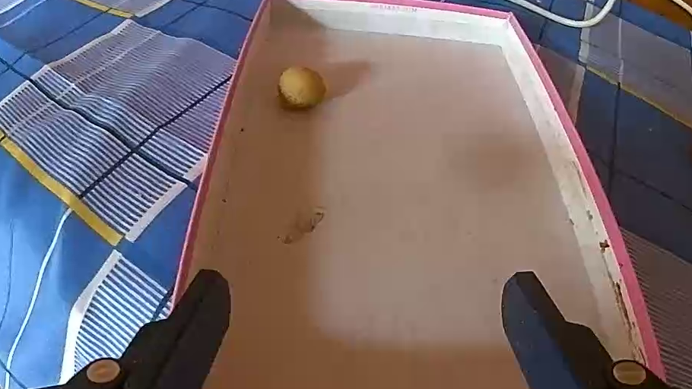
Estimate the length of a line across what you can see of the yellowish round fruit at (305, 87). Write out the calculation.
Actual span ≈ 2.7 cm
Edge pixels: (277, 87), (325, 87)
Apparent span = 325 - 277 = 48 px
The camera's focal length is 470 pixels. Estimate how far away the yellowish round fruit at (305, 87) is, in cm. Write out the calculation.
Distance from the camera = focal length * actual span / apparent span = 470 * 2.7 / 48 = 26.4 cm
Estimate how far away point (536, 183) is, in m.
0.245
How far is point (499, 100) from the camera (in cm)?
29.4
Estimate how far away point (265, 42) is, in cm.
30.4
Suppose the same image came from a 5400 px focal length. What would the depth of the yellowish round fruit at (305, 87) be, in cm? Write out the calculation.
Distance from the camera = focal length * actual span / apparent span = 5400 * 2.7 / 48 = 303.8 cm
